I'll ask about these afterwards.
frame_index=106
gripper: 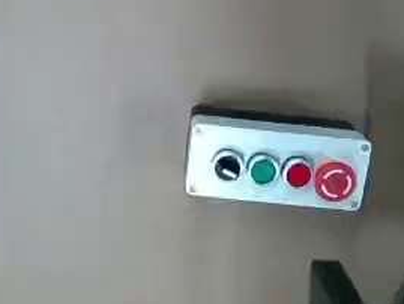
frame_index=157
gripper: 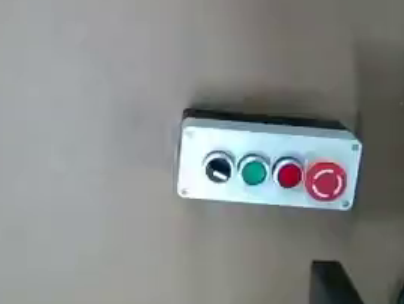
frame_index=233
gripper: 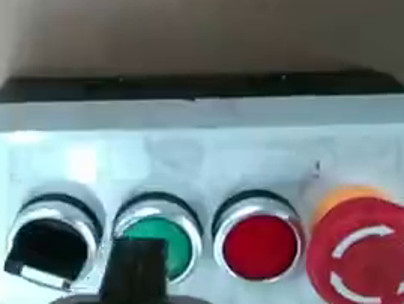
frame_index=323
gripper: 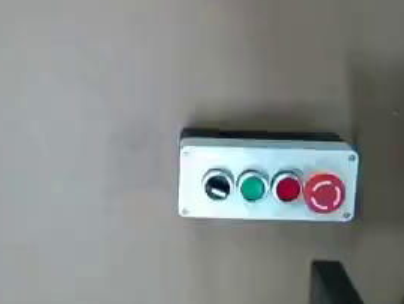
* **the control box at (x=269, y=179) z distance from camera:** 564 mm
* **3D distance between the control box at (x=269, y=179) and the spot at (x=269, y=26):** 158 mm
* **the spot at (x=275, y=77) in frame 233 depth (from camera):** 247 mm
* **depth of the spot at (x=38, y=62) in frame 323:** 591 mm
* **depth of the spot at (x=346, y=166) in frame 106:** 548 mm
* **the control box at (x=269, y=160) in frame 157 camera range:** 558 mm
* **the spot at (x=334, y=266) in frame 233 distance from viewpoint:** 183 mm
